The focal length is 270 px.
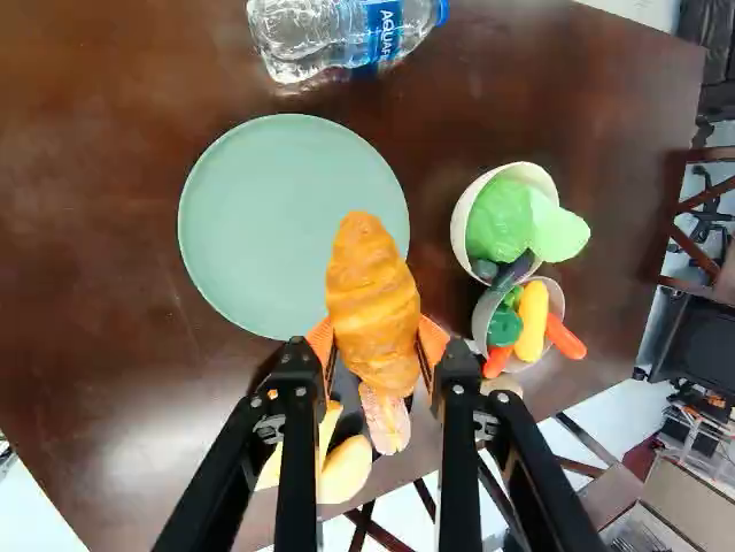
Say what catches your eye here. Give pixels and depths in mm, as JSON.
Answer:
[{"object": "round green plate", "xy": [276, 219], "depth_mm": 310}, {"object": "golden-brown croissant", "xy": [373, 301], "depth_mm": 166}]

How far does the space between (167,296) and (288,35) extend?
275 mm

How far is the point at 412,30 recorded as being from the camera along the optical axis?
0.853 feet

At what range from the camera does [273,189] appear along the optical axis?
0.979 ft

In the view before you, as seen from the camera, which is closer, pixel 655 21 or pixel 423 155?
pixel 423 155

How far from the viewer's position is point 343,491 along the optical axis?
0.393 meters

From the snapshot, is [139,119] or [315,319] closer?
[139,119]

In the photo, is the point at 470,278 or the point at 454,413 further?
the point at 470,278

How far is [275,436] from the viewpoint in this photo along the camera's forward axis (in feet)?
0.382

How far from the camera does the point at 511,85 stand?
0.369 m

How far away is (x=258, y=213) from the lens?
300 mm

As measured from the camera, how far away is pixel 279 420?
0.118m

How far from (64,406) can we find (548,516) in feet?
1.449

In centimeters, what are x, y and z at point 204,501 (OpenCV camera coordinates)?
(-5.4, 6.8, 8.5)

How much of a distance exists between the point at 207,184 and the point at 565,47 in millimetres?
512

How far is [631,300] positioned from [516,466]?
2.537 feet

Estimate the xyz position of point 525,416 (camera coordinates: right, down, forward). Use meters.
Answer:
(0.062, 0.055, 0.114)

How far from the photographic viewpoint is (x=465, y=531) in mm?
78
